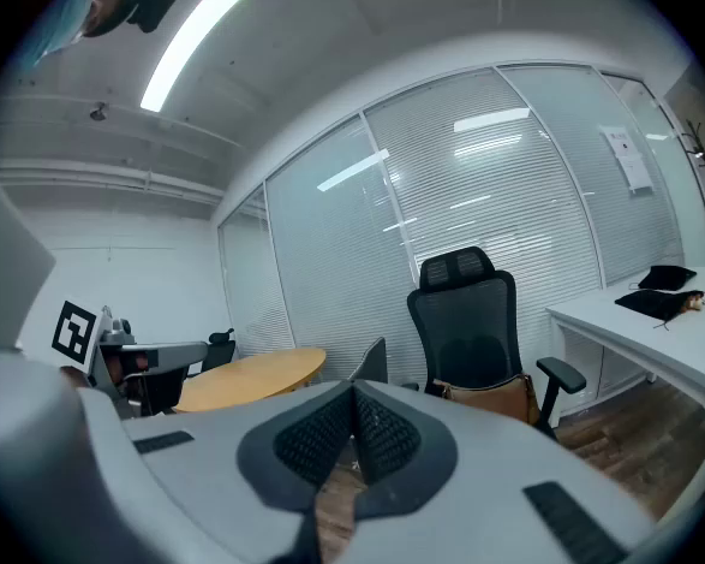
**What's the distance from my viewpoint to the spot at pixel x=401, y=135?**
102 centimeters

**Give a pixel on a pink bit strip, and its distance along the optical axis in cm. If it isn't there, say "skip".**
skip

